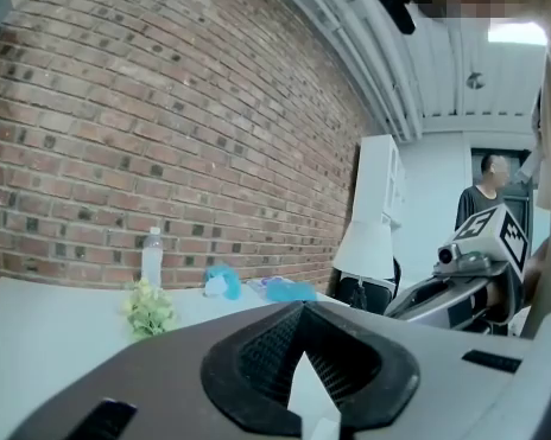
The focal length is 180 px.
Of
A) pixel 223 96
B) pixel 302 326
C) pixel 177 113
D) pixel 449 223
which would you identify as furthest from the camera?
pixel 449 223

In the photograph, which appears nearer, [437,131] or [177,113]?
[177,113]

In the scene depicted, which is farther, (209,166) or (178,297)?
(209,166)

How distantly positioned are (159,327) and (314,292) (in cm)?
55.2

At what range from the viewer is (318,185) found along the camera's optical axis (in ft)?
3.697

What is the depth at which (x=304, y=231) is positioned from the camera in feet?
3.562

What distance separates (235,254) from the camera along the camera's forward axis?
0.784m

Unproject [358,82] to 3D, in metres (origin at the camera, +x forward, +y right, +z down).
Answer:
(1.367, 0.765, -1.350)

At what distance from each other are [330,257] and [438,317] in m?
1.297

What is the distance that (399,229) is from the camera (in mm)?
1945

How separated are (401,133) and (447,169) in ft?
2.492

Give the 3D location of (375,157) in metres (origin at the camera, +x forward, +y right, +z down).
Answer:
(1.239, 0.784, -0.503)

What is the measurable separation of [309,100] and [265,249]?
92.4 cm

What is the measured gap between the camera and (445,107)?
1448 millimetres

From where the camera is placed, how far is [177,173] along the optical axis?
1.931ft

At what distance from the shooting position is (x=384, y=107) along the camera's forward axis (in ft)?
5.041

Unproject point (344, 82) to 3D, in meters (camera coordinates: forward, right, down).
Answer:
(1.213, 0.554, -1.168)

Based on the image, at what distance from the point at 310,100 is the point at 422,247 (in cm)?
203.8

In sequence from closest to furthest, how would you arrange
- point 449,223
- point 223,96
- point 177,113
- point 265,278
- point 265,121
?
1. point 177,113
2. point 223,96
3. point 265,121
4. point 265,278
5. point 449,223

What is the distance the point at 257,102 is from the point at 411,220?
2.167 m

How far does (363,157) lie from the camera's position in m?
1.313

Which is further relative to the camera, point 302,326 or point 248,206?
point 248,206

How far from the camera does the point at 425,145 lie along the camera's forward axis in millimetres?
1819
